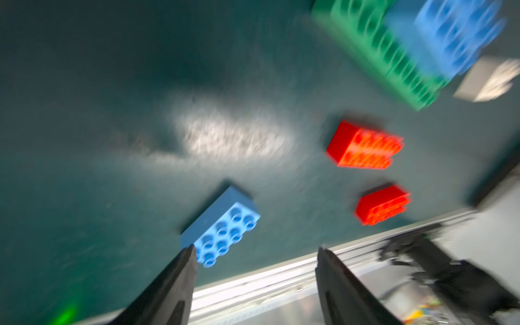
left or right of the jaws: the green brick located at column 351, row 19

right

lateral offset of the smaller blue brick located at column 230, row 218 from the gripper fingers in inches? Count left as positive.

0.8

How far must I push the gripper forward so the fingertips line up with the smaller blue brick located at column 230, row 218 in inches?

1.7

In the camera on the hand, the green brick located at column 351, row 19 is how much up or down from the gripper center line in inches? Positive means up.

4.2

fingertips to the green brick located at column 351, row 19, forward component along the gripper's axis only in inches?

2.1

